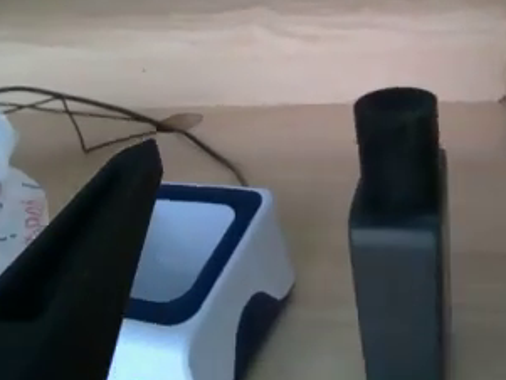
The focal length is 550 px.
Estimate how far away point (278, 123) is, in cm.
55.0
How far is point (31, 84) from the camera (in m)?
0.62
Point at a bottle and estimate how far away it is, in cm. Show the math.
Pixel: (400, 271)
Edge pixels: (350, 245), (444, 244)
Span in pixels = sqrt((444 - 350)^2 + (245 - 244)^2) = 94 px
True span: about 3.6 cm
Distance = focal length * true span / span in pixels = 550 * 3.6 / 94 = 21.1 cm
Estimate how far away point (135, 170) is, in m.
0.11
